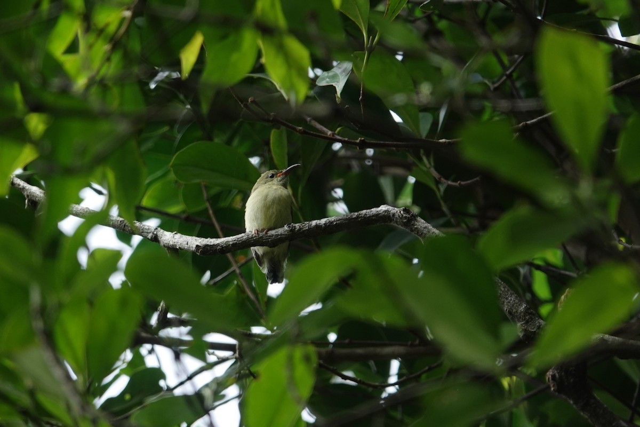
Query: Width of the dark green leaf located at (575, 89) greater than 0.017 m?
Result: Yep
Query: What is the real-world size of the dark green leaf located at (575, 89) at its longest? (Unit: m) Answer in a sentence.
Result: The estimated length of the dark green leaf located at (575, 89) is 0.074 m.
Query: What distance is there between the large green leaf located at (434, 298) and the dark green leaf located at (575, 89)? (Unit: m) Answer in a sentence.
Result: The segment joining the large green leaf located at (434, 298) and the dark green leaf located at (575, 89) has a length of 0.130 m.
